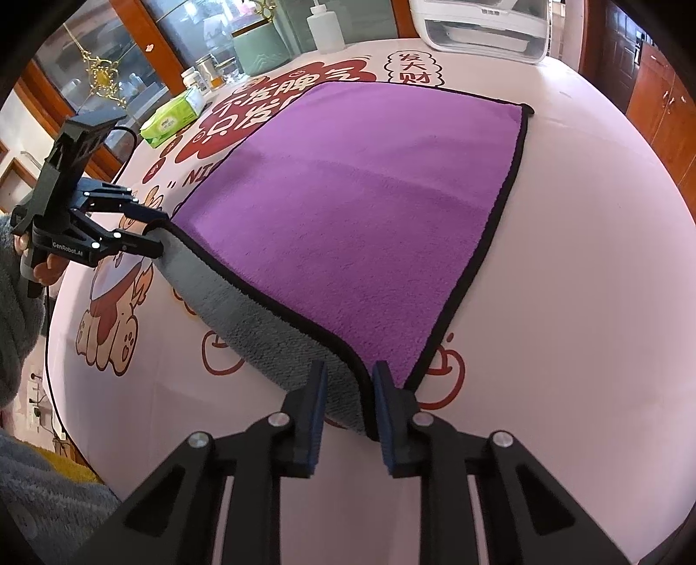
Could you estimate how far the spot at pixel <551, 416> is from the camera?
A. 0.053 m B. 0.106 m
B
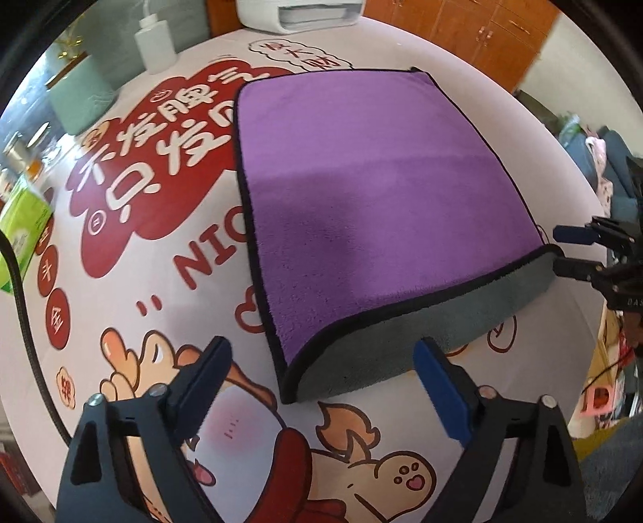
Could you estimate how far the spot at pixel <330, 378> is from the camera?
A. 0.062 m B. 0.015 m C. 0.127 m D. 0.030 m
C
